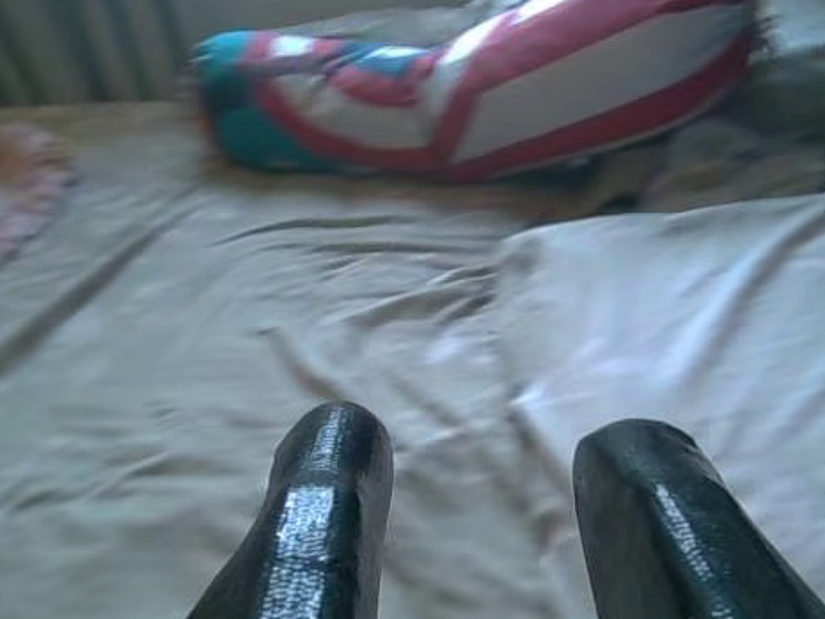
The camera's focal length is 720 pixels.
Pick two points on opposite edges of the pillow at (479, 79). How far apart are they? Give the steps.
Physical size ≈ 19.6 cm
Edge pixels: (472, 27), (493, 176)
Size in the image = √((493 - 472)² + (176 - 27)²) = 150 px
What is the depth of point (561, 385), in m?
0.530
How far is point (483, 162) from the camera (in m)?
0.991
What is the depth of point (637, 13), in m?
0.795
